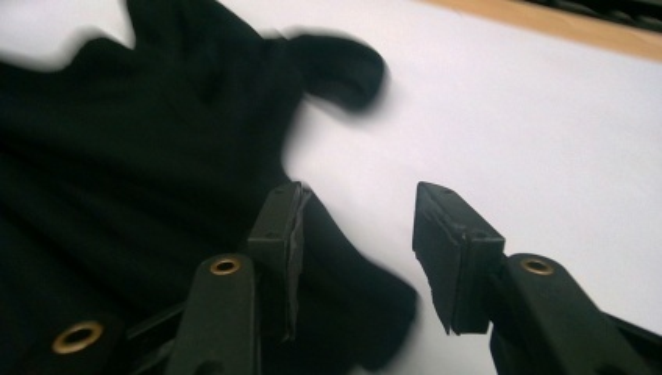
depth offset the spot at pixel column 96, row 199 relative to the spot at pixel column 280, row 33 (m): -0.110
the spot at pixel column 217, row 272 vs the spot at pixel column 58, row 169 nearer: spot at pixel column 217, row 272
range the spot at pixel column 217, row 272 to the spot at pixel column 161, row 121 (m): 0.166
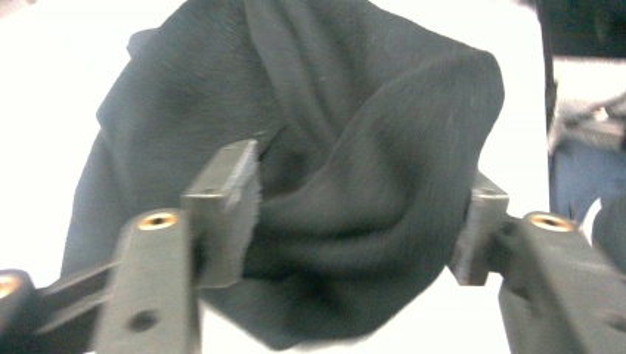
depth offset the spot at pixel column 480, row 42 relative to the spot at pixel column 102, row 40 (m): -0.057
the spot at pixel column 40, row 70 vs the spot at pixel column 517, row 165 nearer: spot at pixel column 517, row 165
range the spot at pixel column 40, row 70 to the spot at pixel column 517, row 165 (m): 0.358
